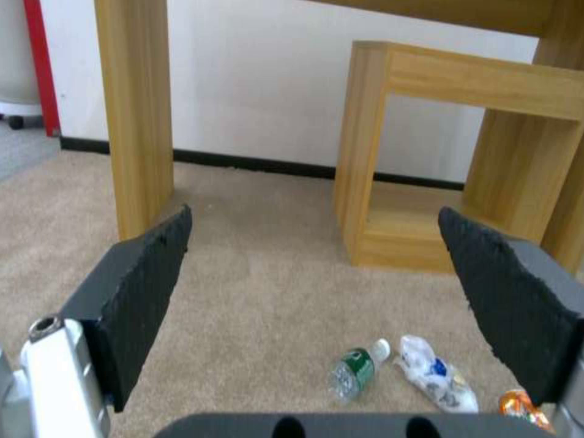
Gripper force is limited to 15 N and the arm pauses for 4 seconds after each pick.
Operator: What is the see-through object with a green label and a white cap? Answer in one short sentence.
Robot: It is a plastic bottle.
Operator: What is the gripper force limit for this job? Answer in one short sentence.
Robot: The gripper force limit is 15 N.
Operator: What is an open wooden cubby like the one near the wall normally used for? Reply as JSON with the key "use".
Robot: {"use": "storing things"}
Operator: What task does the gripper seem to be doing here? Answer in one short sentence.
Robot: It seems to be picking up litter from the carpet.
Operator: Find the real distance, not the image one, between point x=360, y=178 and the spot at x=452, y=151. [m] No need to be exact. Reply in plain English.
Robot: They're about 0.8 metres apart.
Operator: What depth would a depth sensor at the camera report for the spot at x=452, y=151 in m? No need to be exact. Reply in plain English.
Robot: The depth is 1.4 metres.
